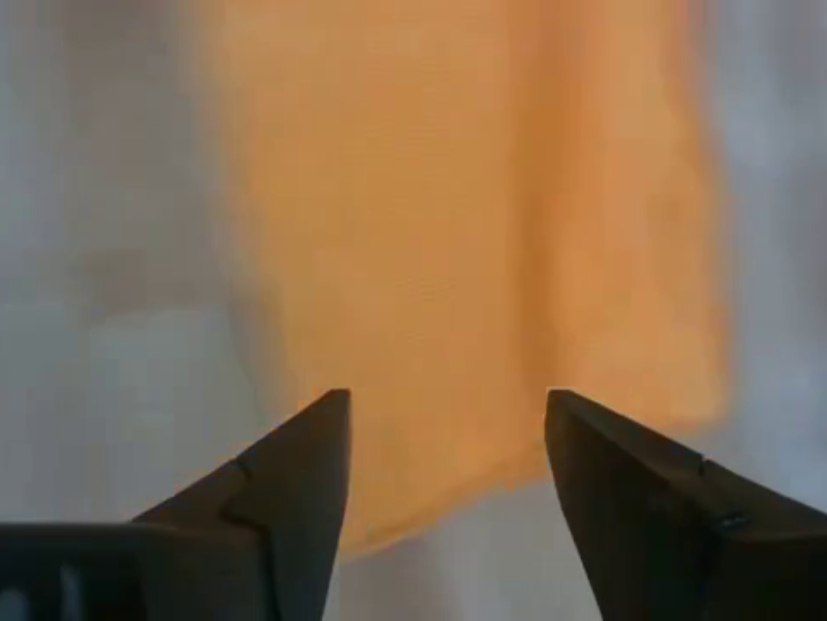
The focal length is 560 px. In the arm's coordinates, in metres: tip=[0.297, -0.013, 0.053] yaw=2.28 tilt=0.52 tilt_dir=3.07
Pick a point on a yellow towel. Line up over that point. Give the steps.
Yellow towel: at (457, 138)
Where the gripper would land: (346, 373)
Offset right in the image ≈ 0.039 m
Offset up in the image ≈ 0.078 m
Image right, in the arm's axes = (cos(yaw), sin(yaw)) = (cos(2.28), sin(2.28)) = (-0.651, 0.759)
Image up, in the arm's axes = (-sin(yaw), cos(yaw)) = (-0.759, -0.651)
Move = offset right × image right + offset up × image up = 0.039 × (-0.651, 0.759) + 0.078 × (-0.759, -0.651) = (-0.085, -0.021) m
Target = tip + move = (0.297, -0.013) + (-0.085, -0.021) = (0.212, -0.034) m
Length of the move = √((-0.085)² + (-0.021)²) = 0.088 m
Lined up to begin with (within 0.02 m)? 0.088 ≥ 0.02, so no
